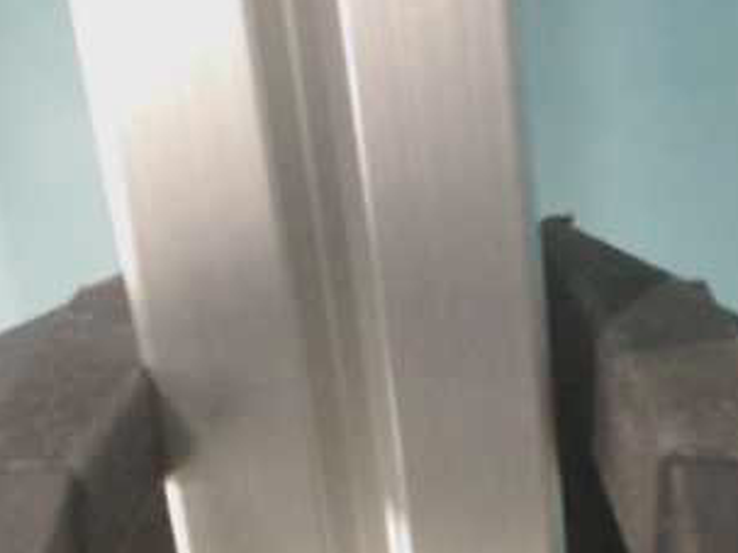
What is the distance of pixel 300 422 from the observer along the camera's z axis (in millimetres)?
116

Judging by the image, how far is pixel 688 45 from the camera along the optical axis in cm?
38.8

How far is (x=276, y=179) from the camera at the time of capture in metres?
0.11

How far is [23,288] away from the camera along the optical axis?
1.451ft

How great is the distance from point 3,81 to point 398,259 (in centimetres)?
32.3

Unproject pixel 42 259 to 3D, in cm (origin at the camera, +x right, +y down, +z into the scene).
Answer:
(-9.1, -0.5, 43.8)

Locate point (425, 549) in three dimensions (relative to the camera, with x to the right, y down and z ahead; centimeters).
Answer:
(0.4, 2.1, 12.0)

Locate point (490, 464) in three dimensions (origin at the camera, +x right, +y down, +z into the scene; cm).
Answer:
(0.9, 1.4, 11.8)

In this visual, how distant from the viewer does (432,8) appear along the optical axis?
10.6 centimetres

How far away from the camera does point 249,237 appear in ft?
0.36

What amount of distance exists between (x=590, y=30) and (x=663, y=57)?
0.063 feet

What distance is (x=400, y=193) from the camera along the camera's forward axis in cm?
11.1

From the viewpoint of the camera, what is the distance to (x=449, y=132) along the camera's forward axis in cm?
10.9

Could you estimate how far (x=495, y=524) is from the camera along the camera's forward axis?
0.391 feet
